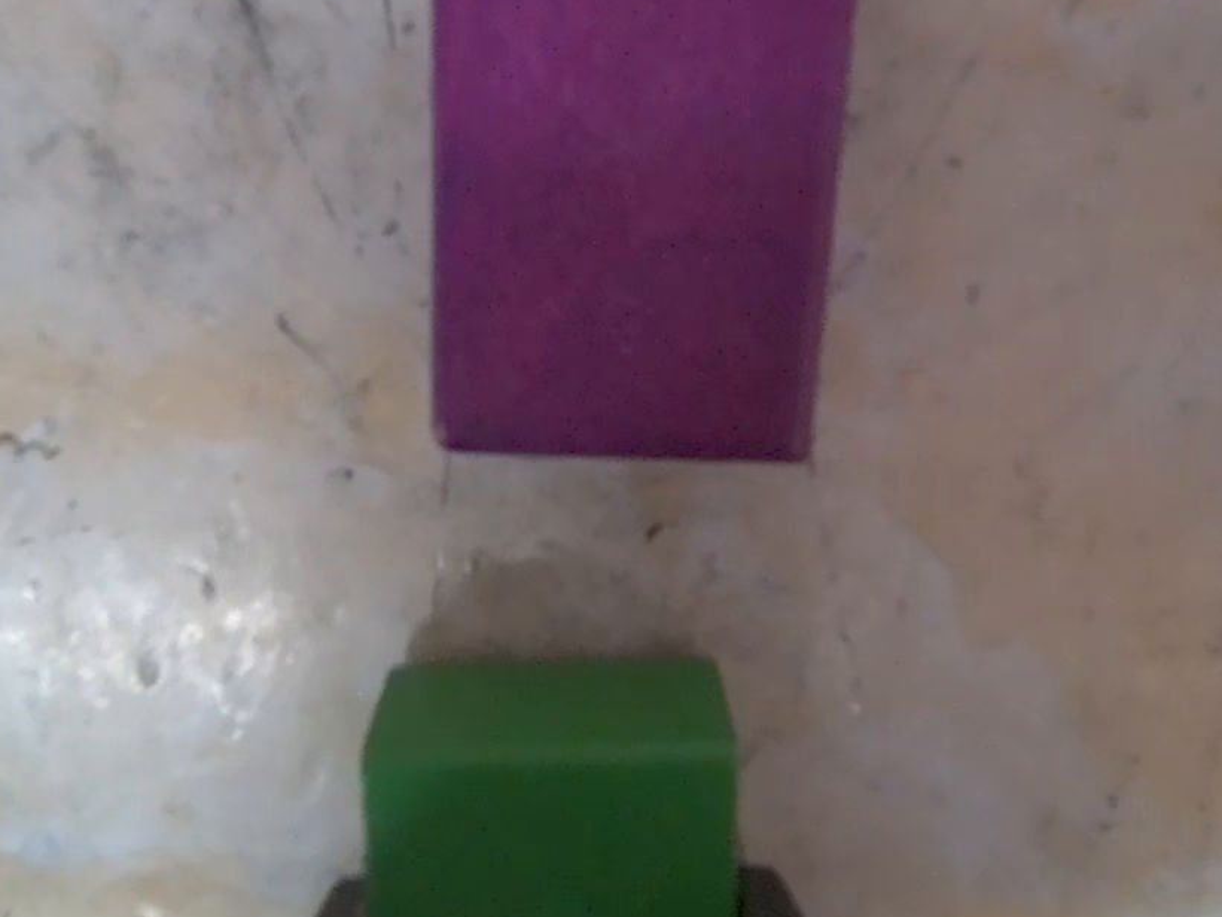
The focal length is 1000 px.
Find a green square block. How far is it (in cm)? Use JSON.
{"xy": [551, 779], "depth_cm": 8.3}
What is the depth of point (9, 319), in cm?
8.9
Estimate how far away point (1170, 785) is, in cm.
10.0
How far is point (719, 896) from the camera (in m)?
0.085
